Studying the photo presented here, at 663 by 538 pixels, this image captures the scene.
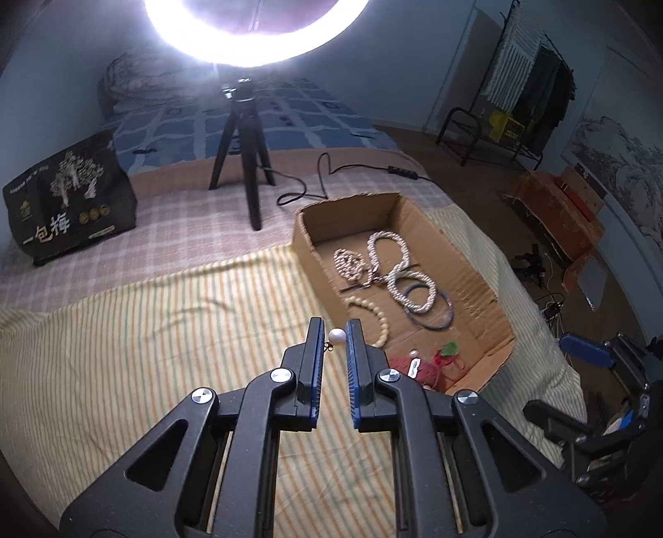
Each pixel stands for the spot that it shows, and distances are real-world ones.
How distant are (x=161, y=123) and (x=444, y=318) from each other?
0.846 meters

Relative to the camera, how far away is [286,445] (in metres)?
0.181

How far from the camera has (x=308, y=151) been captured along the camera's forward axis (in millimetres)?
513

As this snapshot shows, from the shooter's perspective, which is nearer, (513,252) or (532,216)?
(513,252)

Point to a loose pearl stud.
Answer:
(337,337)

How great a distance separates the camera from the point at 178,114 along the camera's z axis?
1.990 feet

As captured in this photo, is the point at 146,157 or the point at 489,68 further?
the point at 489,68

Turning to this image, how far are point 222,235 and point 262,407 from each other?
29.6 cm

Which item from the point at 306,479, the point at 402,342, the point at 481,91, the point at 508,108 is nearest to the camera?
the point at 306,479

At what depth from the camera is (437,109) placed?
1.760 meters

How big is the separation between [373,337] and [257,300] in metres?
0.132

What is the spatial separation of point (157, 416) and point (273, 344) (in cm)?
14.5

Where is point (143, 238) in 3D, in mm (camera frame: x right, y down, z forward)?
(-263, -31, 283)

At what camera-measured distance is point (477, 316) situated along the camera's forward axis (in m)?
0.283

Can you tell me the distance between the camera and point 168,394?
181mm

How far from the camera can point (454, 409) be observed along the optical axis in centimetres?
6.3

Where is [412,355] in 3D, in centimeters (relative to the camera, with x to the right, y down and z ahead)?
(8.5, 10.1, 25.3)

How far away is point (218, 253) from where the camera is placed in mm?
298
